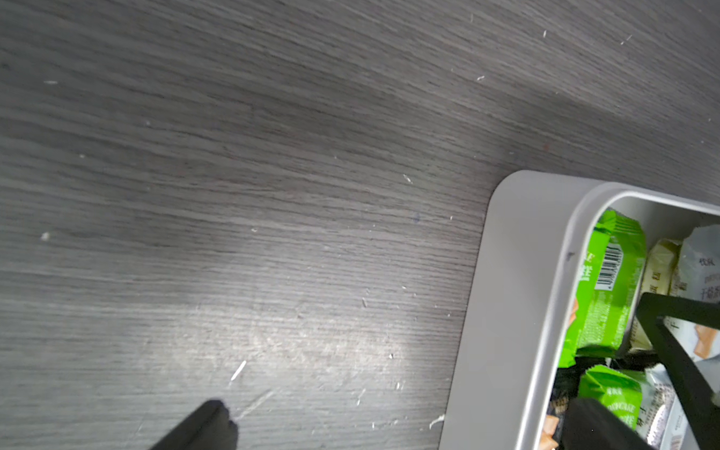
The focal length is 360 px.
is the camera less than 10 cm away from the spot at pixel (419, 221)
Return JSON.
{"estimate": false}
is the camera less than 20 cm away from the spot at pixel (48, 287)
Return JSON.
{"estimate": true}
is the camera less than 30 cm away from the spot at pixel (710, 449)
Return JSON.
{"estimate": true}
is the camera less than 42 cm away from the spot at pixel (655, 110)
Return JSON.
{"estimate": true}
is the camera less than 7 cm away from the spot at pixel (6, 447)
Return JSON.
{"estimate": false}
